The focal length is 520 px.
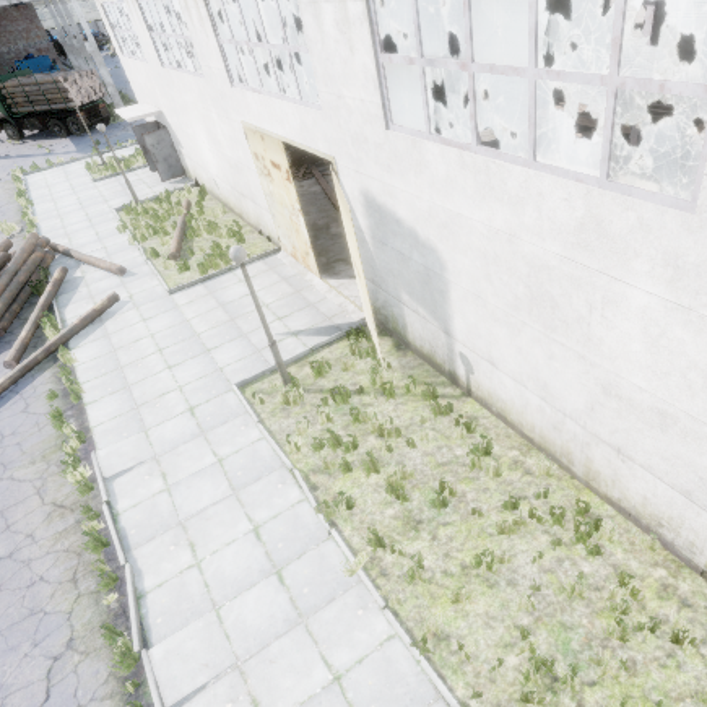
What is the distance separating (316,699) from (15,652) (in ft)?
15.8

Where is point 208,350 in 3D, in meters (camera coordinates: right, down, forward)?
(-3.61, -0.04, 13.93)

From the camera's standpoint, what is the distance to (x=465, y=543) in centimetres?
783

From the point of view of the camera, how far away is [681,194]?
513 inches

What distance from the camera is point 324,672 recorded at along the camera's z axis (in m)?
6.84

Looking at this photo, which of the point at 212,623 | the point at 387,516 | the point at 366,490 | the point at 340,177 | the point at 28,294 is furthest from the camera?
the point at 28,294

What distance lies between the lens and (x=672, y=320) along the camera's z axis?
17.5ft

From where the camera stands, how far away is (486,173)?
710 cm

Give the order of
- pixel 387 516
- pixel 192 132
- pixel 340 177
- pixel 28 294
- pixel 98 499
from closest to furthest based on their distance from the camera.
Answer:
pixel 387 516, pixel 98 499, pixel 340 177, pixel 28 294, pixel 192 132

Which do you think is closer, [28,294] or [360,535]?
[360,535]

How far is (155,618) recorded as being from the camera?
26.6 feet

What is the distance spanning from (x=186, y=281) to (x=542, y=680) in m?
15.1

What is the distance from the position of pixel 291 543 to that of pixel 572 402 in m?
5.06

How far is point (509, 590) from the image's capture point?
7.07 m

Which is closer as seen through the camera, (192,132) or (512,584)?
(512,584)

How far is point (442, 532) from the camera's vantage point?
26.5ft

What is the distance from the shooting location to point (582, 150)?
1738 centimetres

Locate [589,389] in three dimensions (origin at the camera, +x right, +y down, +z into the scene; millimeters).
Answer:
(3376, 517, 7039)

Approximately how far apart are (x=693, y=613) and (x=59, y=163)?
123 feet

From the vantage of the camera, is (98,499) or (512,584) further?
(98,499)

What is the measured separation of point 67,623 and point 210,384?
560cm

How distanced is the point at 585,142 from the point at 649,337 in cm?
1417

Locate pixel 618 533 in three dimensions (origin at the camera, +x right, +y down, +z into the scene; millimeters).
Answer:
(4043, 2756, 7342)
